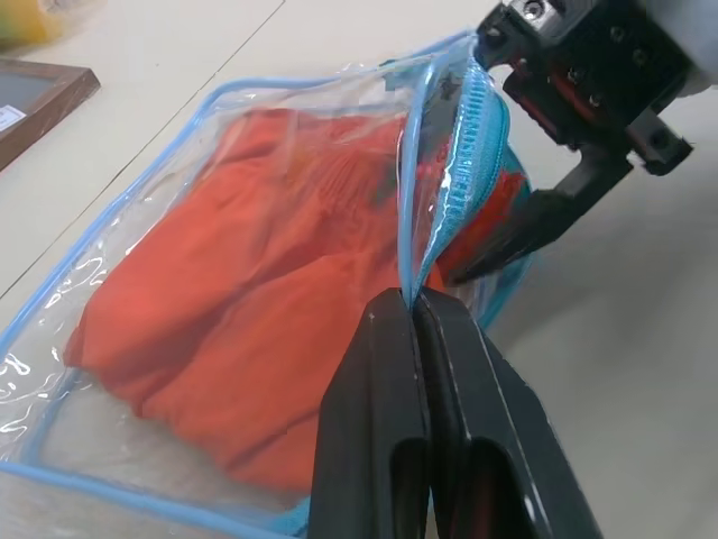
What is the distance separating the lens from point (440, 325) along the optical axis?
0.07 metres

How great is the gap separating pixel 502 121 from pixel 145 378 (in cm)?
16.0

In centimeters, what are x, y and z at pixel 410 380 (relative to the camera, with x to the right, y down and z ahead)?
(0.7, 1.5, 6.2)

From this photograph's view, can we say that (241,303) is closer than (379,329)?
No

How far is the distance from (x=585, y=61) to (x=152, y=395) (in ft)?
0.65

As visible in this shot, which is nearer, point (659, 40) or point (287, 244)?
point (659, 40)

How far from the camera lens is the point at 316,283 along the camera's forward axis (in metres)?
0.17

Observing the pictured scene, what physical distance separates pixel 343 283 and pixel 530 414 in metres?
0.12

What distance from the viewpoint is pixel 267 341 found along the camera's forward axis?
171mm

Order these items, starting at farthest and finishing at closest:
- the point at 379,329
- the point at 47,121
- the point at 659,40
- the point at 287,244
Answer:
the point at 47,121 → the point at 287,244 → the point at 659,40 → the point at 379,329

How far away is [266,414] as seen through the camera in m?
0.16

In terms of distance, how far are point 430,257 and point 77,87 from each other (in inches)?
16.87

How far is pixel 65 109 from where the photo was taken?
379 mm

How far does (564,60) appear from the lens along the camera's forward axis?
14.6cm

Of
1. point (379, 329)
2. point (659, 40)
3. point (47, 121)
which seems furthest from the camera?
point (47, 121)

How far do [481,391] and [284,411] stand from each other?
0.359 feet

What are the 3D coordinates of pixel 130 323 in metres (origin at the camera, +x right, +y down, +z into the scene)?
(-0.095, 0.022, 0.182)

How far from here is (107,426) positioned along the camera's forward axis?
197mm

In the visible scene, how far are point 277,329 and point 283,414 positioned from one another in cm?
3.3

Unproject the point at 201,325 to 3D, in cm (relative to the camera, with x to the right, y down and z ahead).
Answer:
(-6.4, 2.2, 18.0)

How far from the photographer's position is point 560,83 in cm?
15.3

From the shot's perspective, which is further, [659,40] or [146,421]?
[146,421]

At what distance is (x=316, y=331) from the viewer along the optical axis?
0.17 metres
